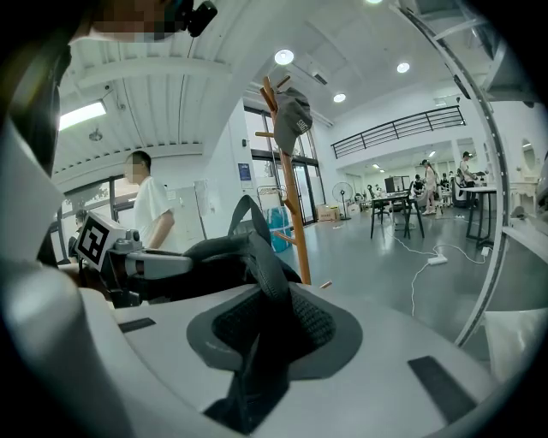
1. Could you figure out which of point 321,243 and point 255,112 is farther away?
The more distant is point 255,112.
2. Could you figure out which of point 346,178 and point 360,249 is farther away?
The more distant is point 346,178.
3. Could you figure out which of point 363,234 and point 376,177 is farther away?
The more distant is point 376,177.
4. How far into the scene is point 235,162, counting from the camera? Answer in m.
3.01 meters from the camera.
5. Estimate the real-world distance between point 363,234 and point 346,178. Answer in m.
The distance is about 4.68 meters.
